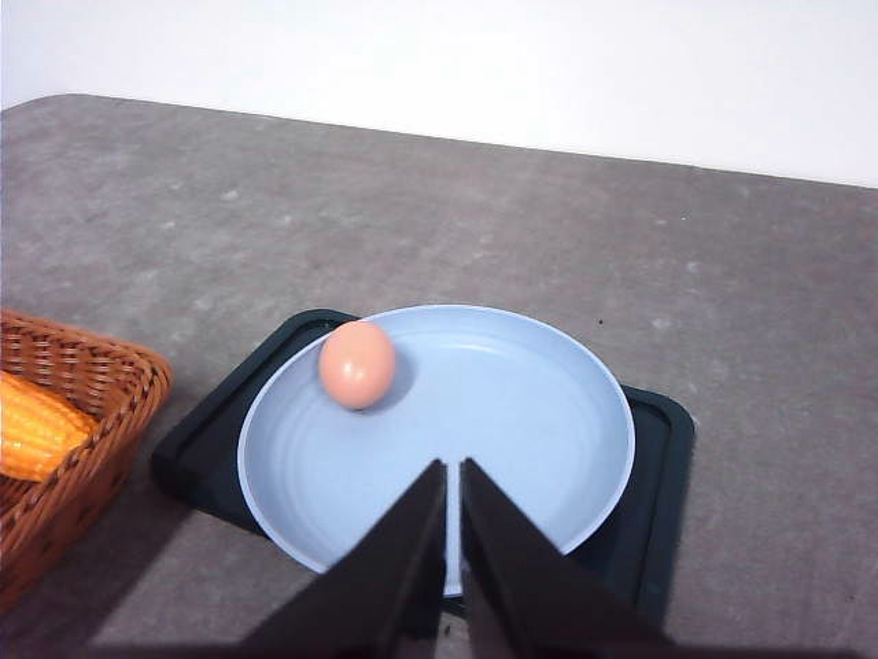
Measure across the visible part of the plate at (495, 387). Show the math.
Real size ≈ 19.2 cm
Opposite edges: (248, 411), (626, 480)
Size in the image = √((626 - 248)² + (480 - 411)²) = 384 px
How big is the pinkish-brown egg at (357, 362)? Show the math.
Real size ≈ 5.0 cm
Opposite edges: (357, 321), (357, 408)
Size in the image = 408 - 321 = 87 px
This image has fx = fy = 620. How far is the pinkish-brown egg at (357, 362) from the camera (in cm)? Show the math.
Distance = focal length · real size / size in the image = 620 · 5.0 / 87 = 35.6 cm
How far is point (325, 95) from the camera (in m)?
0.727
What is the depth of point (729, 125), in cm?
60.2
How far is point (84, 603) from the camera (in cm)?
27.6
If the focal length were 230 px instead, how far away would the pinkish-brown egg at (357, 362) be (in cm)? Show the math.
Distance = focal length · real size / size in the image = 230 · 5.0 / 87 = 13.2 cm
